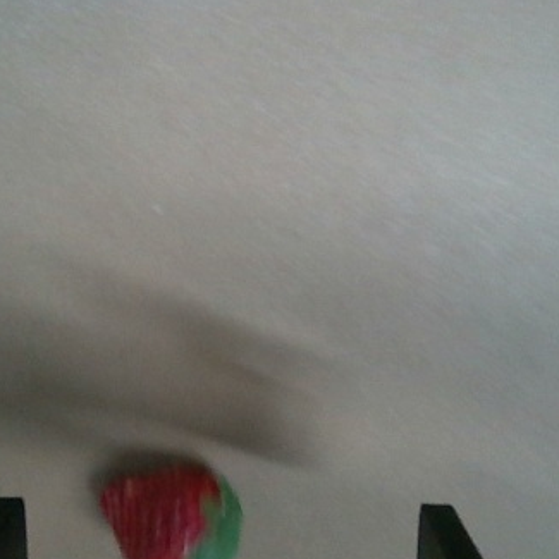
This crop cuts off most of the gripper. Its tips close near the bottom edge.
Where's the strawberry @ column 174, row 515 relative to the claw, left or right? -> left
